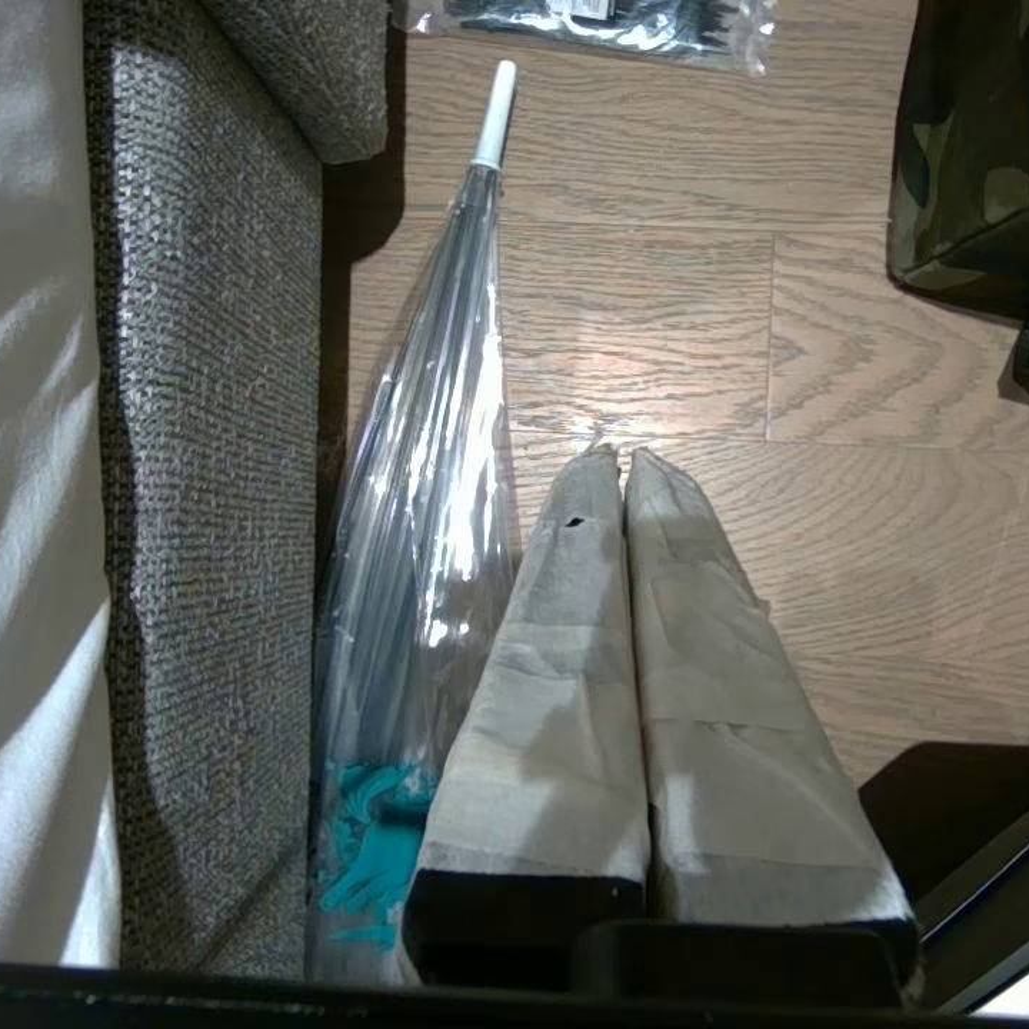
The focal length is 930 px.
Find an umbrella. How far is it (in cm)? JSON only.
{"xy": [419, 566], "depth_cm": 52.1}
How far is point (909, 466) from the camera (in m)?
0.580
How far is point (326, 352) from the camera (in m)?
0.588
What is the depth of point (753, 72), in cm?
57.9
